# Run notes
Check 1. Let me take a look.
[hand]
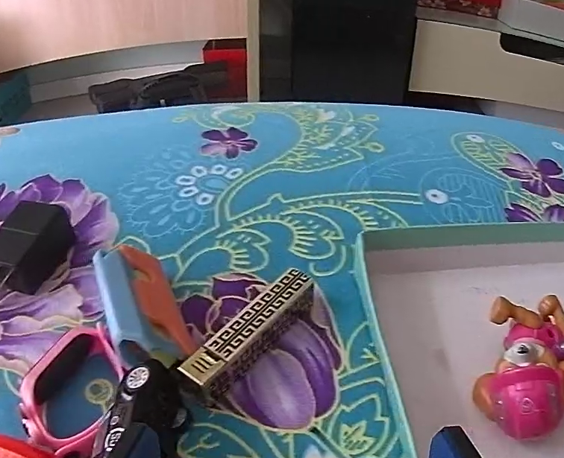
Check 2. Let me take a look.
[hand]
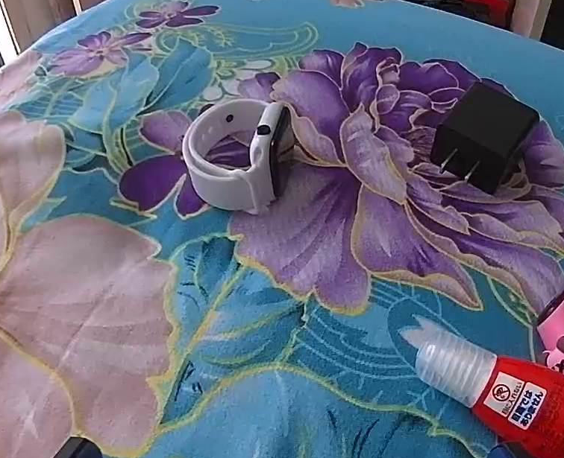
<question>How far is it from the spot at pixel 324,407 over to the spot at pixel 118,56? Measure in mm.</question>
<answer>Straight-line distance, the spot at pixel 324,407 to the spot at pixel 118,56: 273 millimetres.</answer>
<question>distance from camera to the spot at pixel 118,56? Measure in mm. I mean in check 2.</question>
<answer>Relative to the camera, the spot at pixel 118,56 sits at a depth of 295 millimetres.</answer>
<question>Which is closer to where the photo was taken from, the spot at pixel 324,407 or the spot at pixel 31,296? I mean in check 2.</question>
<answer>For the spot at pixel 324,407 versus the spot at pixel 31,296, closer to the camera is the spot at pixel 324,407.</answer>
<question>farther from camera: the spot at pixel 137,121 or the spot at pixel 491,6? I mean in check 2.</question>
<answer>For the spot at pixel 137,121 versus the spot at pixel 491,6, the deeper object is the spot at pixel 491,6.</answer>
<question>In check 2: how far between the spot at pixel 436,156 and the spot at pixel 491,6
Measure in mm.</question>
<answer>The Euclidean distance from the spot at pixel 436,156 to the spot at pixel 491,6 measures 1247 millimetres.</answer>
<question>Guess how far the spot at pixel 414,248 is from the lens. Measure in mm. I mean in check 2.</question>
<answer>The camera's distance to the spot at pixel 414,248 comes out to 181 millimetres.</answer>
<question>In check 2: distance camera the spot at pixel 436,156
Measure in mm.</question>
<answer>Looking through the camera, the spot at pixel 436,156 is about 216 millimetres away.</answer>
